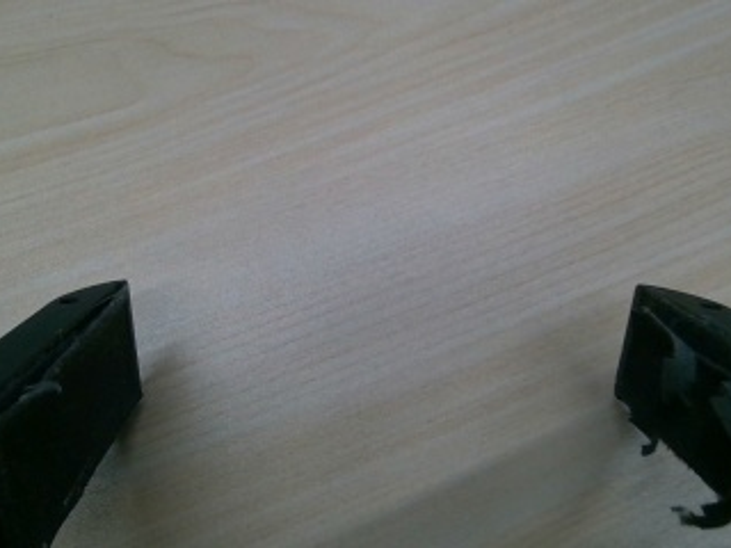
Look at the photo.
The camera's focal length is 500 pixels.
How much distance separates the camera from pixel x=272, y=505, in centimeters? 8.9 cm.
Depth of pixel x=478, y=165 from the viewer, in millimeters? 125 mm.
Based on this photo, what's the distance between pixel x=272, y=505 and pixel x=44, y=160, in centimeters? 9.9 cm.
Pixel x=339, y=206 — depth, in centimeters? 11.7 cm.
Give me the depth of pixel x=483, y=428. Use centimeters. 9.8 cm.
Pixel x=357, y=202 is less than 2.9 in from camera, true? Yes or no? No.
